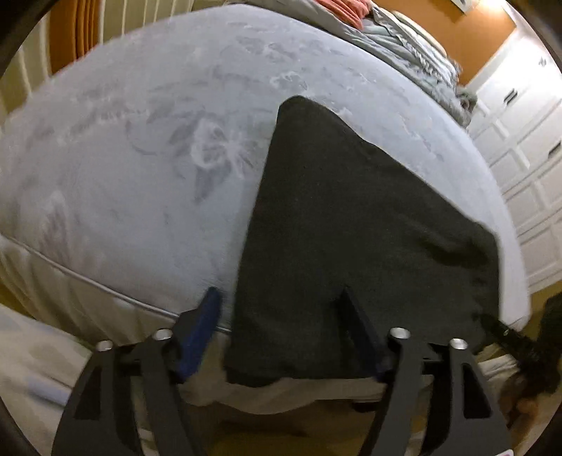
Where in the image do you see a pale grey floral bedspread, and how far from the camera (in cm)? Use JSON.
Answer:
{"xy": [140, 158], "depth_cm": 12.9}

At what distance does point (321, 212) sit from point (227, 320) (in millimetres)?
95

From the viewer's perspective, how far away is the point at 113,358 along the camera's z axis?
5.4 cm

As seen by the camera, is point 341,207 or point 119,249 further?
point 341,207

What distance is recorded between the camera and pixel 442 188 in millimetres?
289

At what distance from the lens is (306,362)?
112 millimetres

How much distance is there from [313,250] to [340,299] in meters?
0.036

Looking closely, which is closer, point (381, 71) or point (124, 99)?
point (124, 99)

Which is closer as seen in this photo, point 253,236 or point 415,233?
point 253,236

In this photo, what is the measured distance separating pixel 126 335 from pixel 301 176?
156 millimetres

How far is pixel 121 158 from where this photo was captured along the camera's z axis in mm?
123

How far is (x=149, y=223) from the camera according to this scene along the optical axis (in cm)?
11.6

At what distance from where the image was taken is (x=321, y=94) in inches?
10.06

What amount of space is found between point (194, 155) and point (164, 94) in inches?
3.94

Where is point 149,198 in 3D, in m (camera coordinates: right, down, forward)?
(-0.086, -0.024, 0.121)

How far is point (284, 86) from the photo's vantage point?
0.230m

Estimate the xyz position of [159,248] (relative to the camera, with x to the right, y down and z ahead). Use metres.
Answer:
(-0.072, 0.007, 0.114)

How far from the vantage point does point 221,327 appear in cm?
11.2
